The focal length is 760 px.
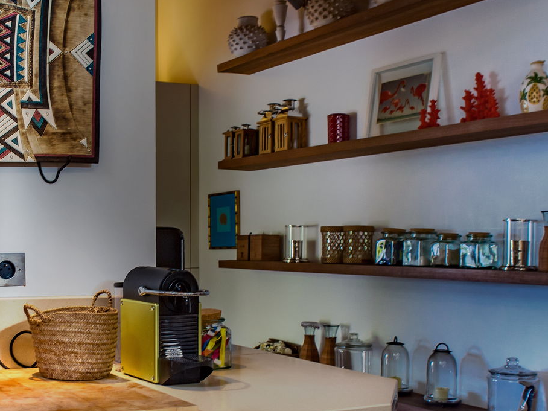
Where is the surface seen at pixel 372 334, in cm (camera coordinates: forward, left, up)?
(388, -49, -65)

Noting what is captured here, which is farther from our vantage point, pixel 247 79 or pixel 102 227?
pixel 247 79

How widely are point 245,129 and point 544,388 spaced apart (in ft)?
7.39

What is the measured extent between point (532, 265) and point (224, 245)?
2325 mm

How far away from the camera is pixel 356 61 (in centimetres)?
399

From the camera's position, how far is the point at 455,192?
346 centimetres

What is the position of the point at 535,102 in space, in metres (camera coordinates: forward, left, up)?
(3.00, -0.96, 0.38)

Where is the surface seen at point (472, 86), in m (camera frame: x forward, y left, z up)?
(3.39, -0.83, 0.51)

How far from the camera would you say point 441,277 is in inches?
127

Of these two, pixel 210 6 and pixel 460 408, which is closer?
pixel 460 408

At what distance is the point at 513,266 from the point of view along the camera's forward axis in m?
3.00

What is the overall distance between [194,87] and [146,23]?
3.09 m

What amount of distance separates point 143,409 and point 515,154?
2286 millimetres

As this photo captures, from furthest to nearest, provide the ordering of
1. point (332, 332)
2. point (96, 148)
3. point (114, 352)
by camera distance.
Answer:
point (332, 332) > point (96, 148) > point (114, 352)

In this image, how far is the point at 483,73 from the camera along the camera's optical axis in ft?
11.0

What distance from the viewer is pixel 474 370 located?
3.36 metres

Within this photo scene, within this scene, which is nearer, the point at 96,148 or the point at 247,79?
the point at 96,148

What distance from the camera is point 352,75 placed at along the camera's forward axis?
4010 mm

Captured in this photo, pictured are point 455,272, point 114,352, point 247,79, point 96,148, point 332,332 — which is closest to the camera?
point 114,352

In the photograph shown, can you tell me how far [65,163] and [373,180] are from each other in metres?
2.15

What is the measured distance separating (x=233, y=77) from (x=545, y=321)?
2608mm

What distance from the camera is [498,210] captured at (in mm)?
3264

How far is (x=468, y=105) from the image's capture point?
3268 mm
